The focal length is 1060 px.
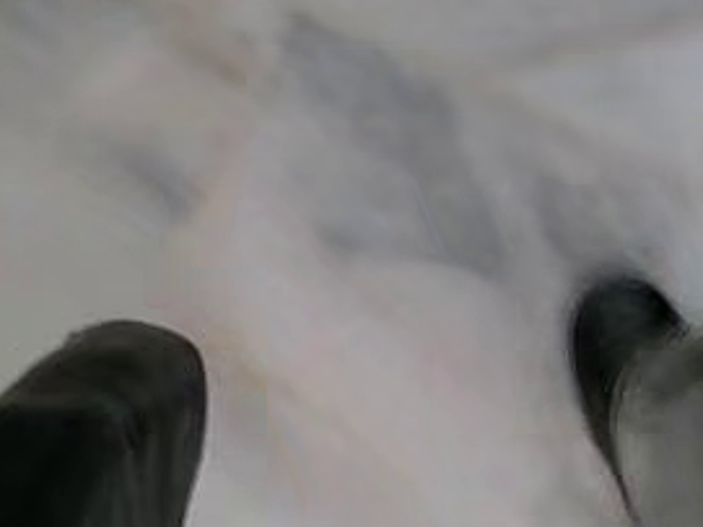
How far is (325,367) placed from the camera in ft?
2.097

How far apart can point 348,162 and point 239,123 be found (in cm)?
7.0

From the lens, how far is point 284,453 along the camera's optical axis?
0.644m

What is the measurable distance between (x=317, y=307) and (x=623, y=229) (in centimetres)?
18.7

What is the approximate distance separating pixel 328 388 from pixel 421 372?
5.8 centimetres

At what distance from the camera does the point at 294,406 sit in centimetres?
64.3

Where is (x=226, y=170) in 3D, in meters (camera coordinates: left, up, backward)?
(0.074, 0.055, -0.647)

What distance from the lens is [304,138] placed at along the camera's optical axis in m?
0.638

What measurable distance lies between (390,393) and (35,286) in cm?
23.0

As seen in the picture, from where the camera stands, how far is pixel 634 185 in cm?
60.5

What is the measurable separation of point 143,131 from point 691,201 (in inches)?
12.95

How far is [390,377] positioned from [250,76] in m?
0.198

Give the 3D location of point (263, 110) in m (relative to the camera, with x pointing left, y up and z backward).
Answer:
(0.051, 0.091, -0.641)

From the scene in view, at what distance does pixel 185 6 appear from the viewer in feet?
2.125

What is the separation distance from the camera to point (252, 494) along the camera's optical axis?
2.126 feet

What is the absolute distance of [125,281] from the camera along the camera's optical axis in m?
0.659

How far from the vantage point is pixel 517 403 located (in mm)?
619

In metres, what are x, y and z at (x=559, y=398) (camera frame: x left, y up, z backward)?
(-0.123, -0.080, -0.615)
